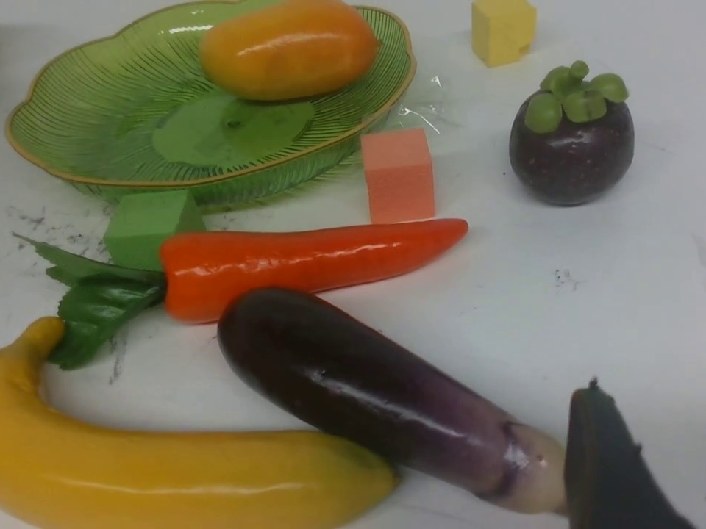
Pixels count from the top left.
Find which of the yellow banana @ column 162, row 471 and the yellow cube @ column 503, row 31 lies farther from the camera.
My answer is the yellow cube.
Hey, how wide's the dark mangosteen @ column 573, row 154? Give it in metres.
Just about 0.063 metres.
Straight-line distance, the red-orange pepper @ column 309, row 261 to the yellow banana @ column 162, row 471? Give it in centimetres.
The distance is about 11.9 centimetres.
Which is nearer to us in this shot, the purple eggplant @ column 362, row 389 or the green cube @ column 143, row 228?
It's the purple eggplant.
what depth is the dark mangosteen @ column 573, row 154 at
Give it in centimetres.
It's roughly 32.7 centimetres from the lens.
